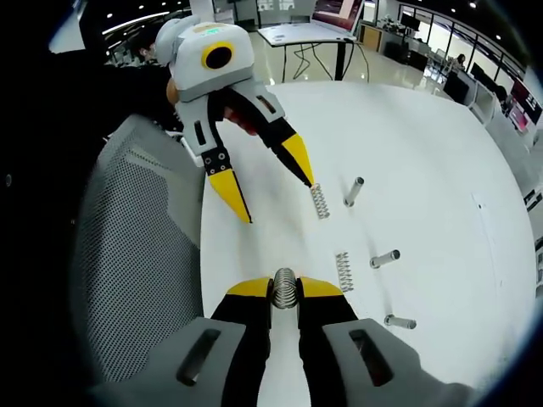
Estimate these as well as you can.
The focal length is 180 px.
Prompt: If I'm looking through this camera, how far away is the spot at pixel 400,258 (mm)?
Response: Approximately 205 mm.

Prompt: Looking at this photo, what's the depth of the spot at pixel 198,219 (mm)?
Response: Approximately 294 mm.

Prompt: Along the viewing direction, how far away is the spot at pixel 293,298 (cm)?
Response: Approximately 10.1 cm.

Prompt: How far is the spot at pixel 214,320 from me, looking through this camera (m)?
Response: Approximately 0.056 m.

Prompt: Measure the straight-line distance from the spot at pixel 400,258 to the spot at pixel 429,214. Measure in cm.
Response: Approximately 10.9 cm.

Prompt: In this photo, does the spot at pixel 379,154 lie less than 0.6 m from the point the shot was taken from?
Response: Yep.

